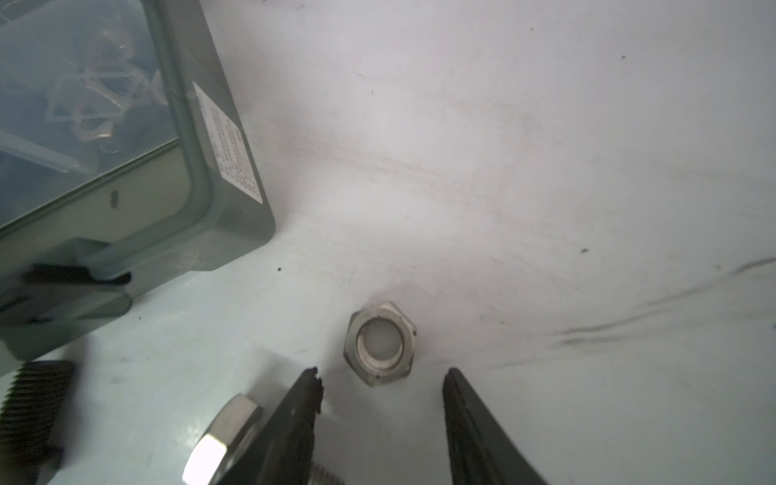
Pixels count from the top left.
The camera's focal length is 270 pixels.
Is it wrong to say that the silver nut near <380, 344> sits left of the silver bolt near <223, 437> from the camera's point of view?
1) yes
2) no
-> 1
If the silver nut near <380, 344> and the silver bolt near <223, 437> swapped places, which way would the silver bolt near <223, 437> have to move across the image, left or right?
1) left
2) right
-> 2
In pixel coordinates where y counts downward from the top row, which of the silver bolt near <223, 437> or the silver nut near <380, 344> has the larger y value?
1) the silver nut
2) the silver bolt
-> 2
